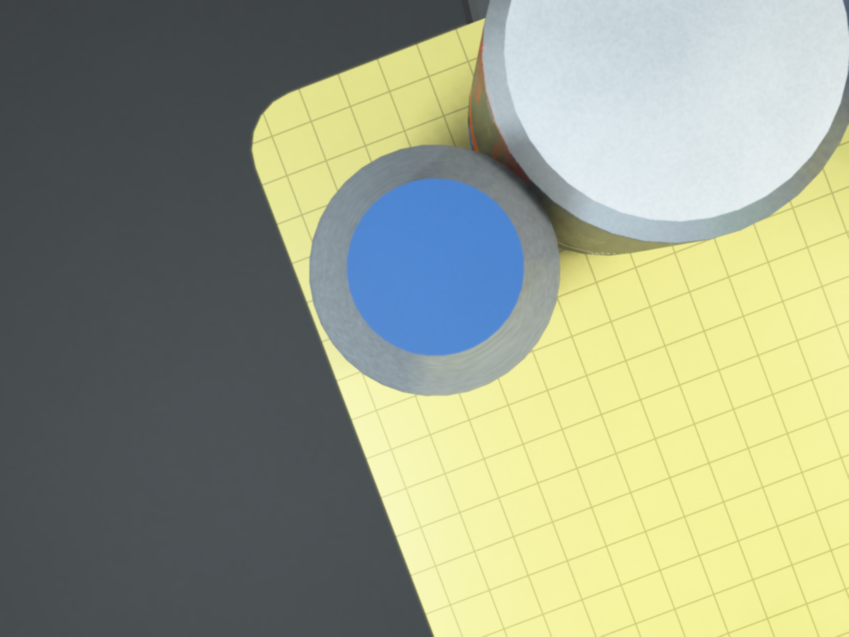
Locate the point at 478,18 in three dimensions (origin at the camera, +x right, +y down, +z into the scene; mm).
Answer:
(15, -82, 368)

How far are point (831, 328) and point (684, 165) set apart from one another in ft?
0.428

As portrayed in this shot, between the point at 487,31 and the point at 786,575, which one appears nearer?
the point at 487,31

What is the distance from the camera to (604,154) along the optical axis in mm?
258

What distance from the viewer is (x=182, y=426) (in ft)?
3.913

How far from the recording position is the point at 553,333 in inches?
14.51

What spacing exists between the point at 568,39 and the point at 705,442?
5.92 inches

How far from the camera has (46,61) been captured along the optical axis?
118.6cm

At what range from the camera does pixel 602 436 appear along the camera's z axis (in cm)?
36.9

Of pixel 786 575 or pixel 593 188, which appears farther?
pixel 786 575

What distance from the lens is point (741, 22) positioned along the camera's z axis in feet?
0.843

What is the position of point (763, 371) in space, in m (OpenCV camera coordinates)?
(0.093, 0.015, 0.369)

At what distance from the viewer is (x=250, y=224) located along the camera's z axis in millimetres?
1188

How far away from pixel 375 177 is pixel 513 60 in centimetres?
3.5

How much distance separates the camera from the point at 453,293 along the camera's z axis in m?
0.227

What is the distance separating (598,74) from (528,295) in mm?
44

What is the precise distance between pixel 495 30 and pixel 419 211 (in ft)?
0.168

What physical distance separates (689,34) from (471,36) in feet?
0.388

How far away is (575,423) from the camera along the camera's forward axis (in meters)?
0.369

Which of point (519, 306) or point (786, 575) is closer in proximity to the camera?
point (519, 306)

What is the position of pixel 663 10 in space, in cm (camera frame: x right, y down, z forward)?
(4.6, -5.9, 25.7)
